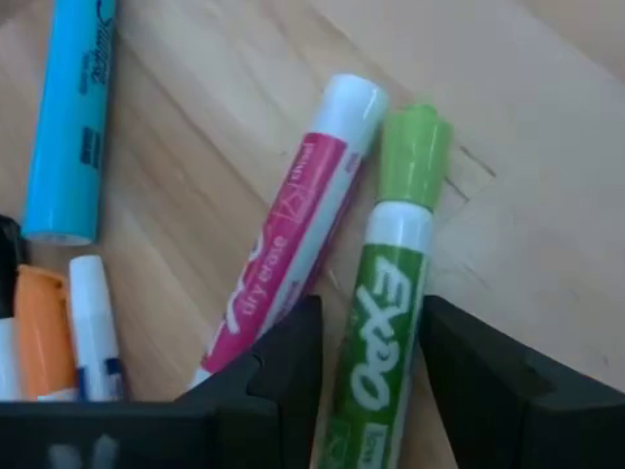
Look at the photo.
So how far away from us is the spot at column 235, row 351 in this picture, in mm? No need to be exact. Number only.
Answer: 100
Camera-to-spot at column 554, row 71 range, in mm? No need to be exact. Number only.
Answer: 118
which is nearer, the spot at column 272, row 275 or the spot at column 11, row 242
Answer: spot at column 272, row 275
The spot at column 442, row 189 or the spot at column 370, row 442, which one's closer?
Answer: spot at column 370, row 442
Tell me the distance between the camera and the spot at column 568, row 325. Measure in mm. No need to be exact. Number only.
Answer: 102
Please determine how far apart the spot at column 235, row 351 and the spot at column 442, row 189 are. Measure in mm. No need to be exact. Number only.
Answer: 69
